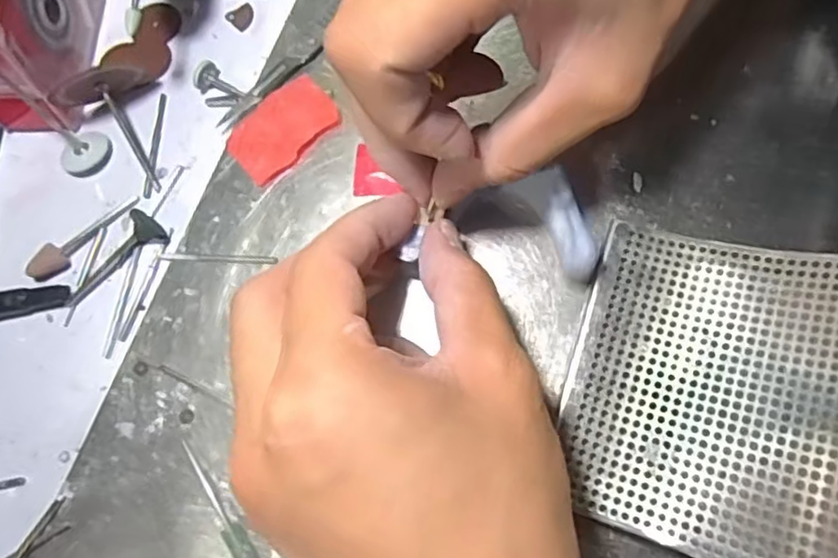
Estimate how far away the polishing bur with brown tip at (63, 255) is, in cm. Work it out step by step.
Opposite edges: (25, 266), (137, 204)
Actual span ≈ 4.7 cm
Span in pixels = √((137 - 25)² + (266 - 204)²) = 128 px
Focal length ≈ 640 px
Distance from the camera = focal length · actual span / span in pixels = 640 · 4.7 / 128 = 23.5 cm
